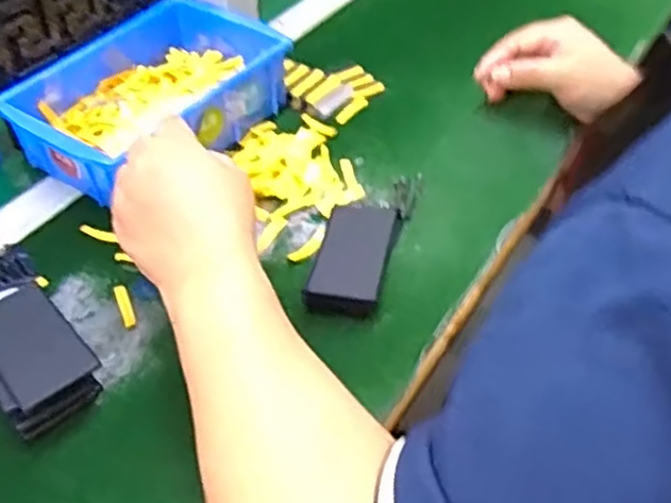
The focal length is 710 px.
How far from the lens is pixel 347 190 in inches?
20.98

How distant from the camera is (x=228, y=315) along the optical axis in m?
0.36

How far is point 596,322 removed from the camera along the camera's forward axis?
220 millimetres

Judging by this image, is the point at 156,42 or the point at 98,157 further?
the point at 156,42

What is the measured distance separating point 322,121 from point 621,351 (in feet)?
1.38

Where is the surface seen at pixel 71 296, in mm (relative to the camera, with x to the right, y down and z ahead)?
(-175, 30, 467)

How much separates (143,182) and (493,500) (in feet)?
0.83

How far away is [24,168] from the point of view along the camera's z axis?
0.58m

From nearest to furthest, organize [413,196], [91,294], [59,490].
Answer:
1. [59,490]
2. [91,294]
3. [413,196]

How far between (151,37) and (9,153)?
15.5cm

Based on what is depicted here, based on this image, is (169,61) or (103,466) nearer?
(103,466)

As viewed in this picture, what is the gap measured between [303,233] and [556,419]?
0.30 meters

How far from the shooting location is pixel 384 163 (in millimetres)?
556

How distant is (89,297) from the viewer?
1.535ft

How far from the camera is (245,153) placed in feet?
1.85

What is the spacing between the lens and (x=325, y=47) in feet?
2.27

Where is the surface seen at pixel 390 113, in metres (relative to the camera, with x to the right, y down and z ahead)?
(0.047, -0.119, 0.607)

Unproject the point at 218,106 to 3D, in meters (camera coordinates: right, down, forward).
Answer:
(-0.090, -0.112, 0.543)

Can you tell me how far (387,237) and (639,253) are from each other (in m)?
0.26

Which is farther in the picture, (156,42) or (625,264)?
(156,42)

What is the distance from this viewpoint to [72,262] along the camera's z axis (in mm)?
488

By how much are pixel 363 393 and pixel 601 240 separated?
0.20 m

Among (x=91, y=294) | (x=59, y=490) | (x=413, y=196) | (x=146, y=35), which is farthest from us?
(x=146, y=35)
